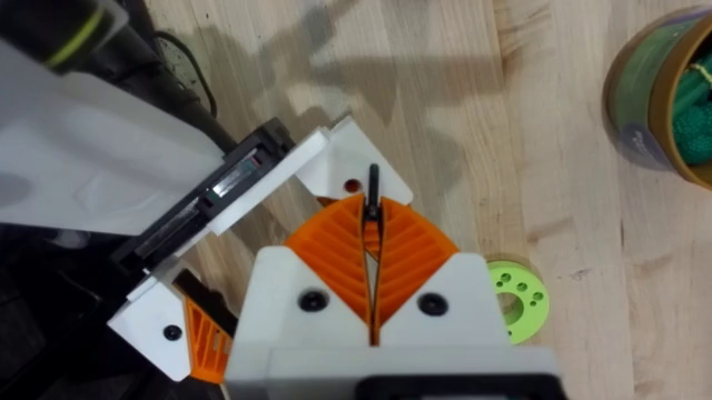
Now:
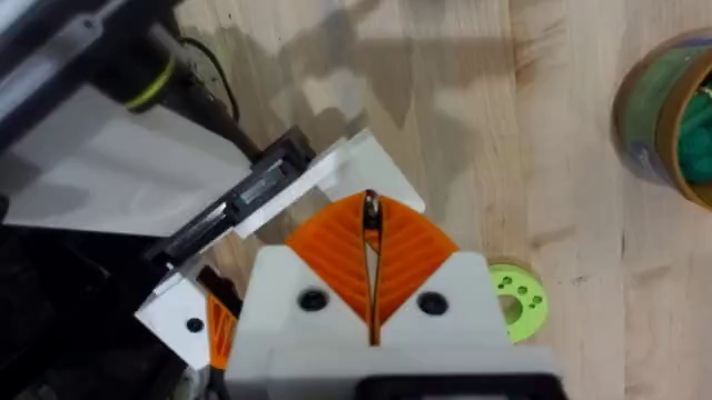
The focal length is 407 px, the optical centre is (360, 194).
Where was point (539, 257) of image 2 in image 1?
[537, 251]
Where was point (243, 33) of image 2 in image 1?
[221, 33]
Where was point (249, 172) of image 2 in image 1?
[221, 163]
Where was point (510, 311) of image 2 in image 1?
[510, 310]
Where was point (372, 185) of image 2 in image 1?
[355, 174]
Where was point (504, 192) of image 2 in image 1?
[497, 186]
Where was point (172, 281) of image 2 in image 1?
[147, 285]
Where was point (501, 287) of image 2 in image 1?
[500, 285]
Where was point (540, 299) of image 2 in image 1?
[540, 296]
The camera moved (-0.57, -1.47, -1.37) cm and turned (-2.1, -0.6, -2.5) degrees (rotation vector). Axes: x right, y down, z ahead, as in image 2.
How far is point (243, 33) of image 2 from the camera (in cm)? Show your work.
Match in image 1: (221, 33)
Lens distortion: small
Corrected for the turn = (221, 33) rotated by (2.1, 0.6, 2.5) degrees = (231, 10)
Shift in y = 10 - 33 = -23 px
Pixels from centre = 10 - 194 = -184 px
Depth = (focal length · move down - pixels from centre · move ahead) / shift = (407 · (-1.47) - (-184) · (-1.37)) / (-23) = (-598.29 - 252.08) / (-23) = -850.37 / (-23) = 37.0 cm
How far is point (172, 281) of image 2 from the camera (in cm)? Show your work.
Match in image 1: (147, 285)
Lens distortion: small
Corrected for the turn = (147, 285) rotated by (2.1, 0.6, 2.5) degrees = (150, 260)
Shift in x = 150 - 172 = -22 px
Pixels from centre = 150 - 360 = -210 px
Depth = (focal length · move right - pixels from centre · move ahead) / shift = (407 · (-0.57) - (-210) · (-1.37)) / (-22) = (-231.99 - 287.7) / (-22) = -519.69 / (-22) = 23.6 cm
